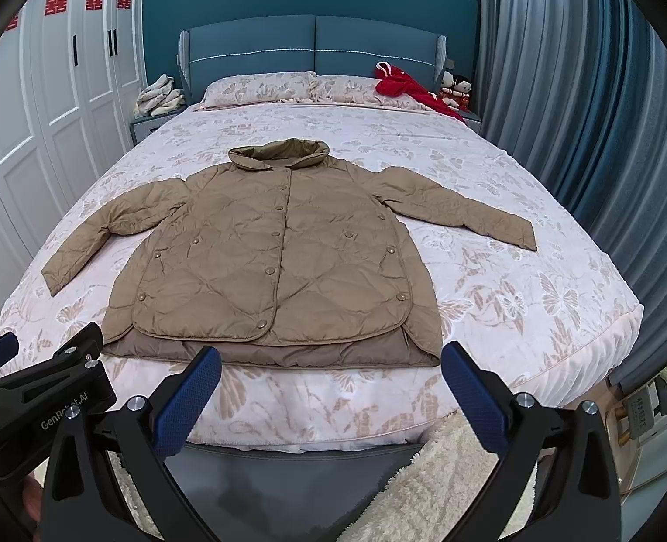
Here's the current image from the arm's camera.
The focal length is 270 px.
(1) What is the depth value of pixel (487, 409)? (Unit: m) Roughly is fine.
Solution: 0.07 meters
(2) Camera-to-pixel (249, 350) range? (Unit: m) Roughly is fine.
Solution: 0.29 meters
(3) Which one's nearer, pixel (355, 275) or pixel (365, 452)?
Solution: Pixel (365, 452)
